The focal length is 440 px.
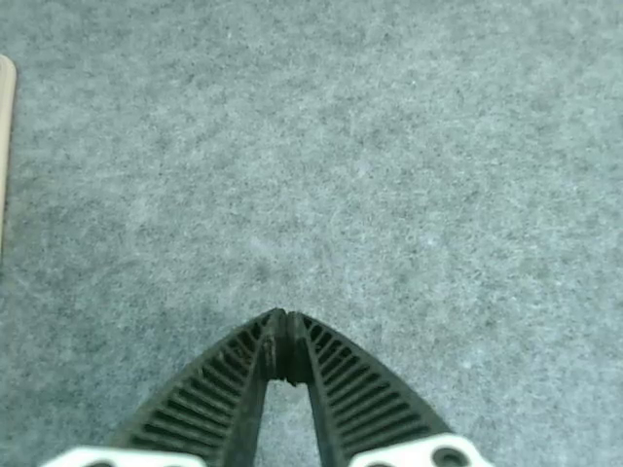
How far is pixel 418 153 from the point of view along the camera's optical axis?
0.654 ft

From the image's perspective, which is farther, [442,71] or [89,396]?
[442,71]

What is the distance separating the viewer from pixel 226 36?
23.1 cm

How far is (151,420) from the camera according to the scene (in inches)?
3.27

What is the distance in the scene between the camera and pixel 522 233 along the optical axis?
182 mm

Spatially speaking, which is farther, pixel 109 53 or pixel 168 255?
pixel 109 53

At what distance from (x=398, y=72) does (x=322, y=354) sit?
0.521ft

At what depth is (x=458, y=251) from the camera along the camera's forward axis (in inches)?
7.12

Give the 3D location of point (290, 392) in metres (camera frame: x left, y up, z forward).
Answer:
(0.010, -0.059, 0.164)

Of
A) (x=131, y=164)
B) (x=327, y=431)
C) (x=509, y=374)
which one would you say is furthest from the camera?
(x=131, y=164)

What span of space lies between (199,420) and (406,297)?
107 millimetres

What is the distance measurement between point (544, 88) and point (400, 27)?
0.08 metres

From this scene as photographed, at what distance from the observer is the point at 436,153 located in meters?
0.20

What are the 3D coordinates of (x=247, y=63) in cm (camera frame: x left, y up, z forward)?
(3.6, 8.6, 22.2)

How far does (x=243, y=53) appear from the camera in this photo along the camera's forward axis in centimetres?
22.5

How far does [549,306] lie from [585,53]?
0.13m

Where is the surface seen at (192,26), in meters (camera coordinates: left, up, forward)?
(0.067, 0.110, 0.235)

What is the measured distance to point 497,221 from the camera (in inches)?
7.29

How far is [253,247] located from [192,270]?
1.05 inches

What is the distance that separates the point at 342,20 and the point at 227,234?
0.432 ft

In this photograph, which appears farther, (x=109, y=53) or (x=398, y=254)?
(x=109, y=53)

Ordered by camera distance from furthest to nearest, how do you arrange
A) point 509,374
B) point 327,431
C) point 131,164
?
point 131,164
point 509,374
point 327,431

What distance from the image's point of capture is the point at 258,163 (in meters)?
0.20
